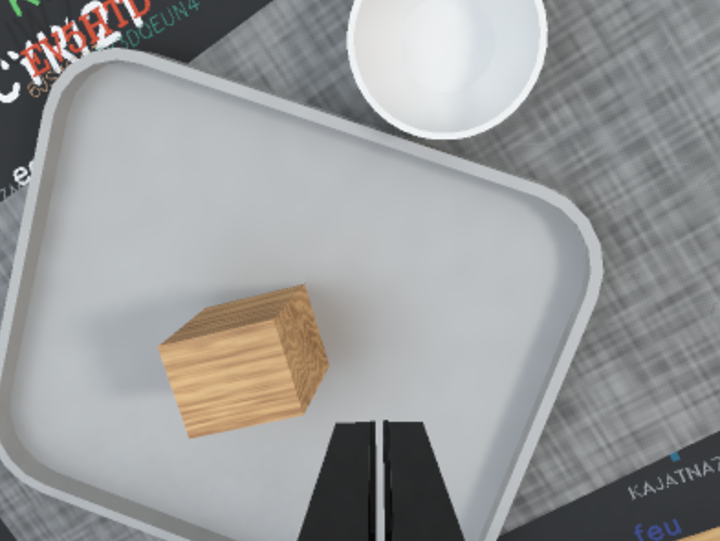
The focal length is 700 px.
Prompt: Find the depth of the bowl at (447, 35). Reply in plain English.
Response: 34 cm, roughly.

Prompt: how far is it the tray at (251, 211) to the block at (246, 362)
Reply in plain English.
Response: Approximately 9 cm.

Prompt: In the actual world, point (275, 409) is how far from point (63, 114)? Reply in plain English.
Response: About 19 cm.

Prompt: What's the camera's distance to point (363, 193)? Reply in plain English.
Response: 36 cm.

Prompt: Please tell me the depth of the tray at (251, 211) as seen from the camera. Reply in plain English.
Response: Its depth is about 38 cm.

